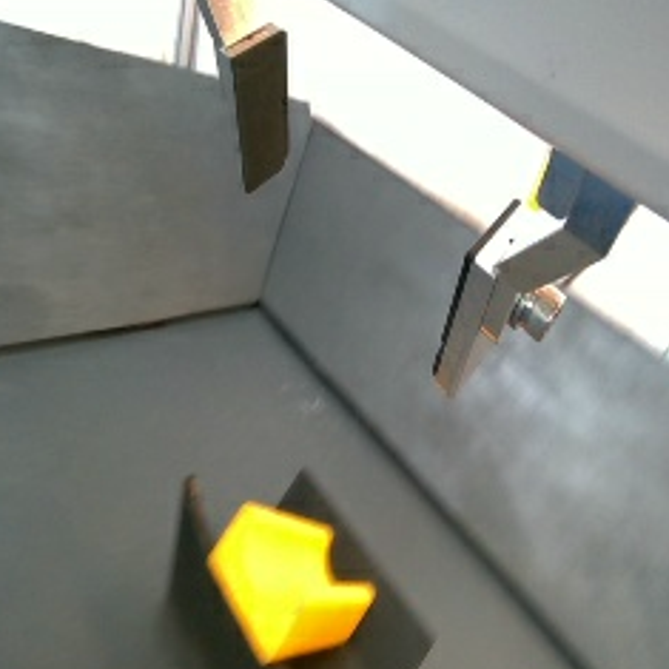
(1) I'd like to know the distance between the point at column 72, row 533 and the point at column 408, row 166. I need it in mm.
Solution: It's about 505 mm.
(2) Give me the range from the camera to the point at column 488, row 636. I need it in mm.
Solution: 322 mm.
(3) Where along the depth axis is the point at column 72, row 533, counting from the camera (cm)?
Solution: That's 26.7 cm.
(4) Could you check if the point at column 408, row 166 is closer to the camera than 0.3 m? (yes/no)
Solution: No
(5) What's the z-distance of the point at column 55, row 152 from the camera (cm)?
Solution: It's about 38.1 cm away.
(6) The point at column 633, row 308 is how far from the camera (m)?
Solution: 0.483 m.
